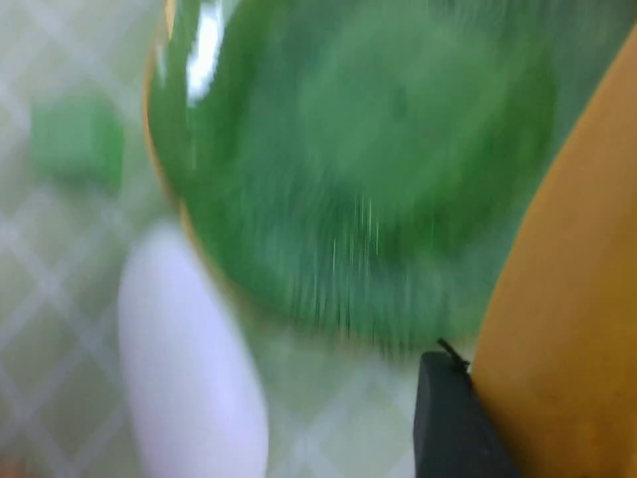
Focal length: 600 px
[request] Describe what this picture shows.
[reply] A blurry close-up shows a shiny green dish, a green block and a white elongated object on a pale surface with a grid pattern, with a large orange shape and a black part at the right.
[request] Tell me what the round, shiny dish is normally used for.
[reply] It is normally used for holding or serving food.
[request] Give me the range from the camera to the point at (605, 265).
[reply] 0.076 meters.
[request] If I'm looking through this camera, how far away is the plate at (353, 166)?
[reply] 0.281 meters.
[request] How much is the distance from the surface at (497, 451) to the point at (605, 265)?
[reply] 0.028 meters.
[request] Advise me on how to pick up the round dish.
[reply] Grip it gently by the rim.
